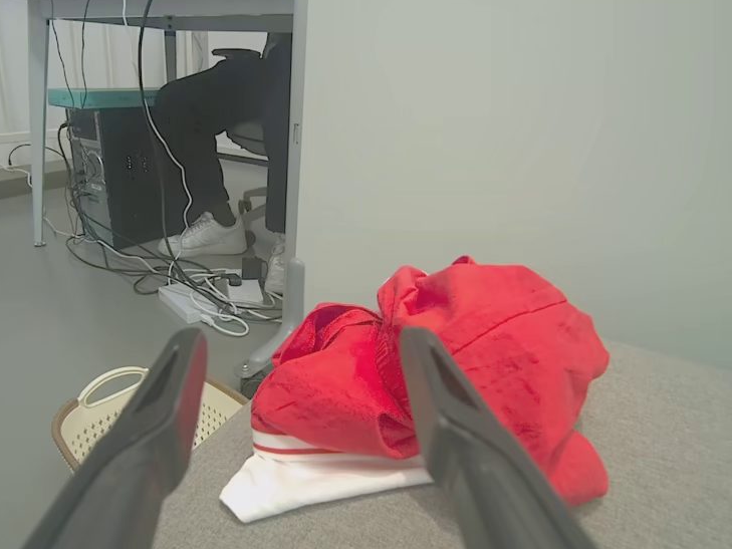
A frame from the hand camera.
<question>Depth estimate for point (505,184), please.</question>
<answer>0.818m</answer>
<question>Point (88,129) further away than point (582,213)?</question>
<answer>yes</answer>
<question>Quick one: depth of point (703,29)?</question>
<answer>0.661m</answer>
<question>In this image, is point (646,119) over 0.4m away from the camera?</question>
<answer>yes</answer>
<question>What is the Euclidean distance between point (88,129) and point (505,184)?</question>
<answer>1.303m</answer>
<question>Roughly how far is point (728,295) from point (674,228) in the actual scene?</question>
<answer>0.122m</answer>
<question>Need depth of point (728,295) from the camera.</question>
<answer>0.734m</answer>
